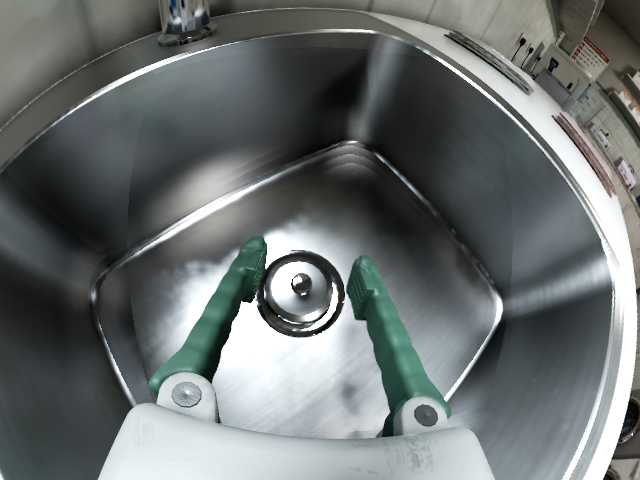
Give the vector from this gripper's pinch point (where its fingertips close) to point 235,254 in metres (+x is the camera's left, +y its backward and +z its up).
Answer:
(0.079, -0.069, 0.005)

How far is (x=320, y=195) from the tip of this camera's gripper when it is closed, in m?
0.141

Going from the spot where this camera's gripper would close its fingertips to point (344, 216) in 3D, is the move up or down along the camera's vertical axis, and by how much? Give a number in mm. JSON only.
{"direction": "up", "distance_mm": 48}

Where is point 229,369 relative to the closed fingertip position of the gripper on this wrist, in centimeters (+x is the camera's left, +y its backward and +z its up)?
(7.5, -1.8, -9.9)

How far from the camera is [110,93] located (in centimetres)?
10.2

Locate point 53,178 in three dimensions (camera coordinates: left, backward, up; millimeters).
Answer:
(204, -102, 47)

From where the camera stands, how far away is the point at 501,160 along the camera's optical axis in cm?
20.9

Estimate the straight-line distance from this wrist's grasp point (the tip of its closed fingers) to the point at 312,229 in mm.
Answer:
102

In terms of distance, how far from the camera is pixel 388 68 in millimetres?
245

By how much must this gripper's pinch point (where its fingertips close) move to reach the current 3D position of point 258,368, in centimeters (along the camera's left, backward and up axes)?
(4.8, -2.4, -9.8)

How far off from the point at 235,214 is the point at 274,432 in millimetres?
230

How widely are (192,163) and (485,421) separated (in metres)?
0.362

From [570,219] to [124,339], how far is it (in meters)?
0.483

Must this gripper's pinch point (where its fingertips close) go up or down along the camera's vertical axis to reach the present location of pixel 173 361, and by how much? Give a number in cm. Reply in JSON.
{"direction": "down", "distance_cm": 2.1}

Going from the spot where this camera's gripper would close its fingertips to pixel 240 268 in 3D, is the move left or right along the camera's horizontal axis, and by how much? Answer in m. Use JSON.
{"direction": "left", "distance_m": 0.036}

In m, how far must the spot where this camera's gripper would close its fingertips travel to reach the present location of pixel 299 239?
0.092

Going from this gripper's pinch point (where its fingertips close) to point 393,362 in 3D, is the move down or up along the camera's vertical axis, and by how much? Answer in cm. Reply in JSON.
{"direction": "down", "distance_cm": 3.4}

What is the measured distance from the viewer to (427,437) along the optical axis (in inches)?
1.83

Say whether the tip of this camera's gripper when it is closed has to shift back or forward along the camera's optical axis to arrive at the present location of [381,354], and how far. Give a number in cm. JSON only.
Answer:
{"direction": "back", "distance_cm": 6.6}

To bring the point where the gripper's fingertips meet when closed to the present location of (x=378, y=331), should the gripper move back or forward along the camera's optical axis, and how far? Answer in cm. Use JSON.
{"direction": "back", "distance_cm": 5.4}
